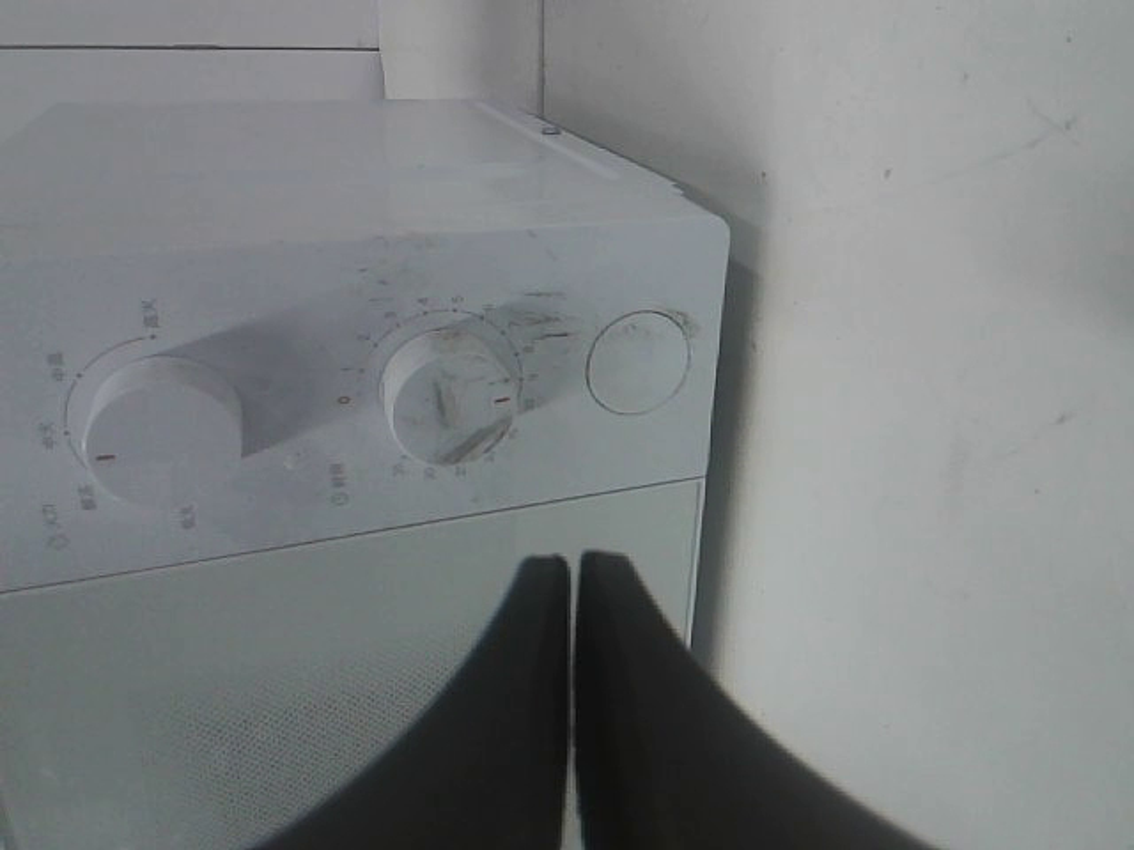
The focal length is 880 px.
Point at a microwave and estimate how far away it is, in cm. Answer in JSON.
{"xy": [357, 177], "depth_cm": 30.6}
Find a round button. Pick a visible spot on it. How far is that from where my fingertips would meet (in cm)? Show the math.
Where the fingertips would meet: at (567, 620), depth: about 12.0 cm
Round button: at (636, 363), depth: about 28.0 cm
Forward = object depth - fingertip depth = 28.0 - 12.0 = 16.0 cm
Right of the fingertips: about 2.2 cm
Down from the fingertips: about -4.0 cm
Distance = sqrt(forward^2 + right^2 + down^2) = sqrt(16.0^2 + 2.2^2 + (-4.0)^2) = 16.6 cm
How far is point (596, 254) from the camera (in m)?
0.261
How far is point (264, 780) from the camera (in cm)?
29.9
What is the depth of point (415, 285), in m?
0.247
